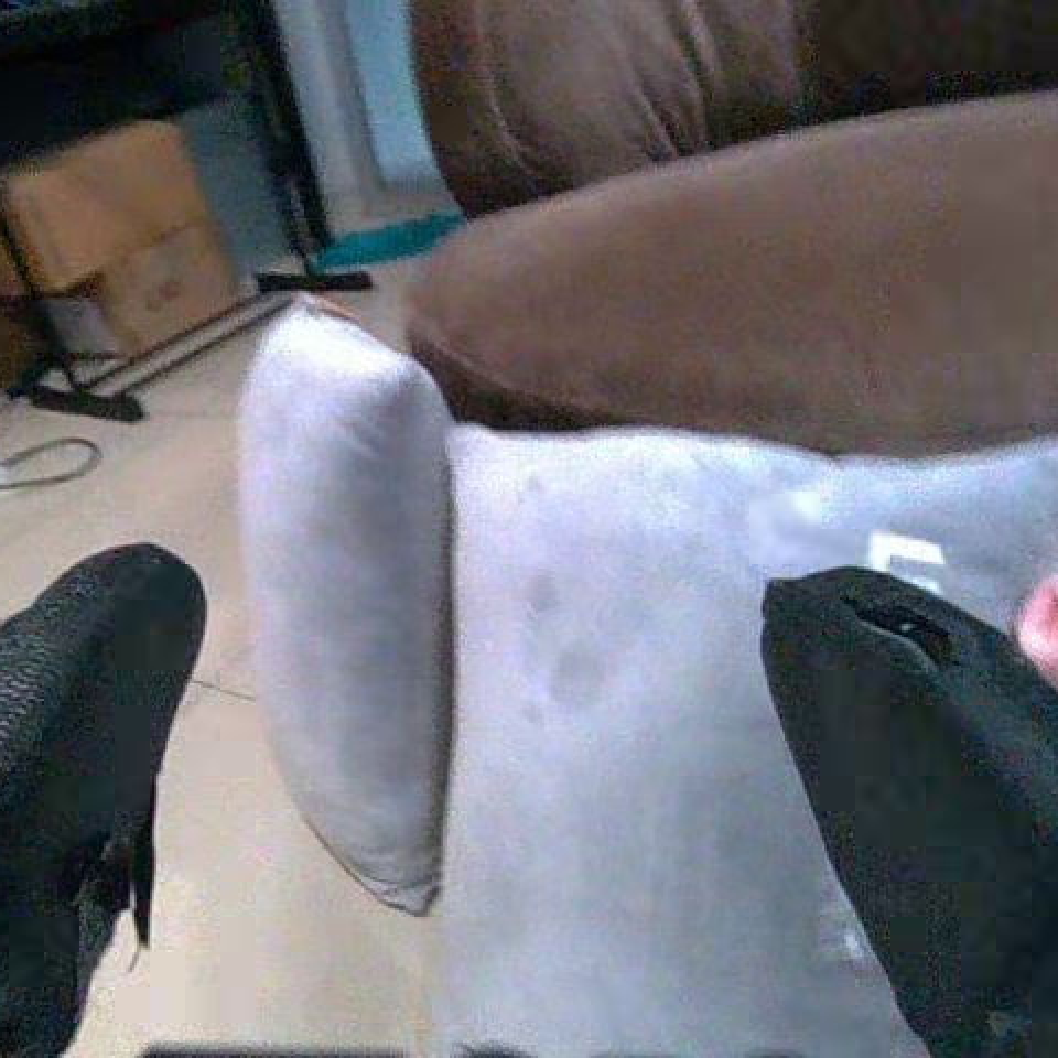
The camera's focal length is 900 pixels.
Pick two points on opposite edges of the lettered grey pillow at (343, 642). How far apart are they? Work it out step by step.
Real size: about 40.0 cm
Edges: (342, 862), (346, 320)
Size in pixels = sqrt((346 - 342)^2 + (862 - 320)^2) = 542 px
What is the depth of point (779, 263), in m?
0.442
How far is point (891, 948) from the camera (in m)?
0.079
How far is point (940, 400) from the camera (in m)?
0.363
